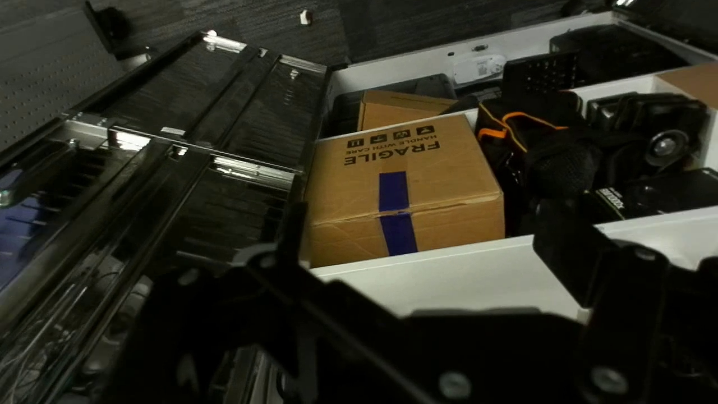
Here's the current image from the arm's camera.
Q1. Is the surface at [682, 279] nearer the camera than the surface at [554, 220], or is it the reverse? Tell me briefly.
A1. The surface at [682, 279], I think.

Q2. Which one is closer up, the surface at [599, 332] or the surface at [556, 224]? Tell me briefly.
A2. Pretty sure it's the surface at [599, 332].

Q3. how far away is the surface at [298, 343] from the surface at [599, 332]
I need it in centimetres. Tell me briefly.
A3. About 6.4 centimeters, straight-line.

